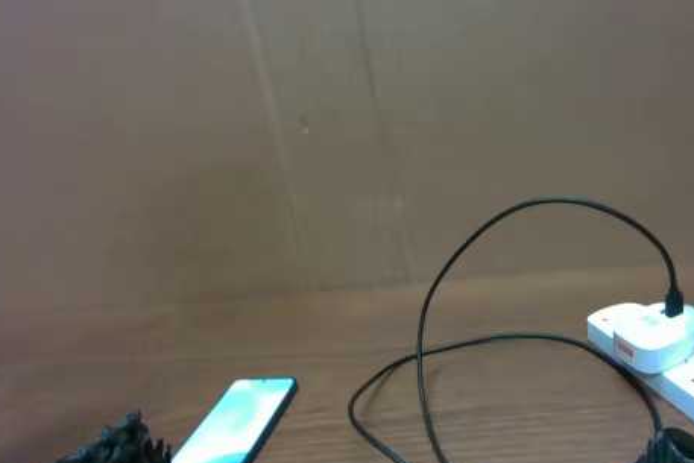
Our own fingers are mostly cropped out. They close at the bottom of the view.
Operator: What's the move from fingertips to the phone at (216, 454), per gripper axis, in cm? Reply in plain English.
Robot: 17.1 centimeters left, 24.8 centimeters down and 24.5 centimeters forward to reach the phone at (216, 454).
